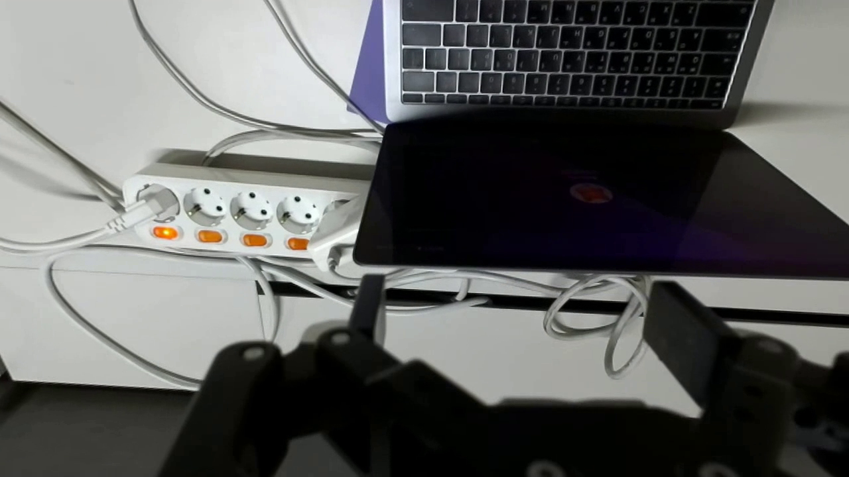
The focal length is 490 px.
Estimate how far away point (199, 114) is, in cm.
44.4
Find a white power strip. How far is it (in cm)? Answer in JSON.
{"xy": [252, 211], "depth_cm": 45.9}
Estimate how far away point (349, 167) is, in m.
0.466
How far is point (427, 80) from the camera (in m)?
0.415
